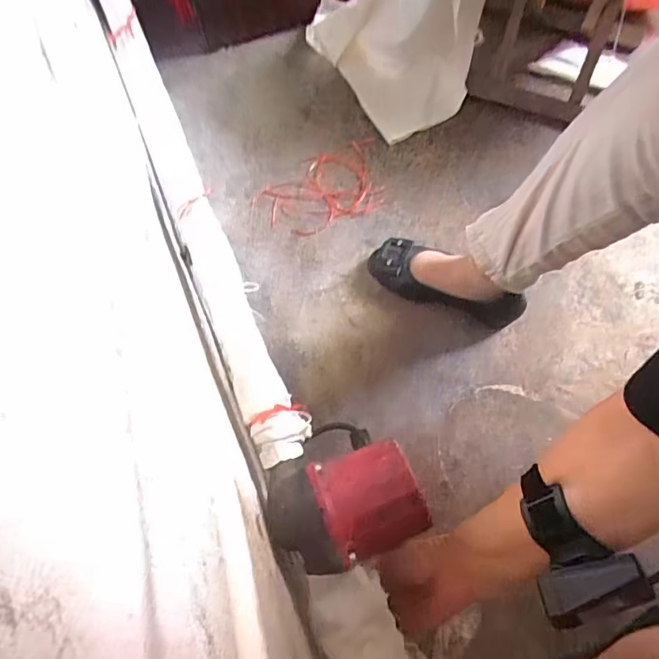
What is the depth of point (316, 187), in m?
0.81
